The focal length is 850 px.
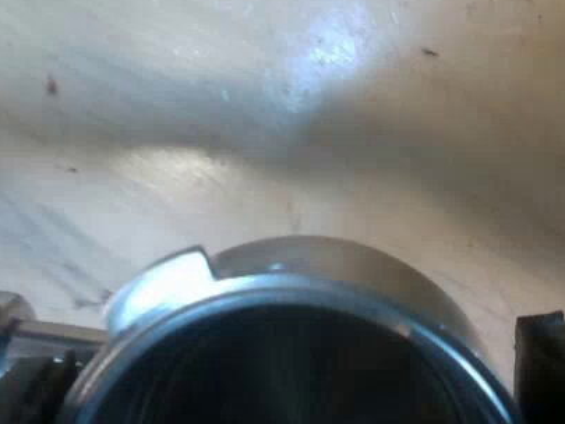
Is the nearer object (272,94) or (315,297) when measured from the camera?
(315,297)

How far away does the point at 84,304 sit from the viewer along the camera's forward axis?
0.254 meters

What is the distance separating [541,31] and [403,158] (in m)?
0.046

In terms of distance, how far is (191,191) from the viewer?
23.7 centimetres

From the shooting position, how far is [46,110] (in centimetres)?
23.8

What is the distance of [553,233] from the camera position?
22.3 cm

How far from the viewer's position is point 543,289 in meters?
0.228

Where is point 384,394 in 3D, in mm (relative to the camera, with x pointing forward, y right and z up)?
(117, 14, -25)

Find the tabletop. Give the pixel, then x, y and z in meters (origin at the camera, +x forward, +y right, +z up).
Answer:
[278,24], at (0.220, -0.001, 0.048)

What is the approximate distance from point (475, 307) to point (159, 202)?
92 mm

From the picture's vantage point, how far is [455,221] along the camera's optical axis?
0.743 feet

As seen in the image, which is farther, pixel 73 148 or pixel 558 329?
pixel 73 148

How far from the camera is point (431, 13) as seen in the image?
21.2 cm

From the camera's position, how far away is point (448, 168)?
0.731 feet

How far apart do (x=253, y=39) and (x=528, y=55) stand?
6.9cm

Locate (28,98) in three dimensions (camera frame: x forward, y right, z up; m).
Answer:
(0.238, -0.071, 0.032)

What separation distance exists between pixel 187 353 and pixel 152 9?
0.436 ft

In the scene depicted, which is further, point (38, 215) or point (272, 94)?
point (38, 215)
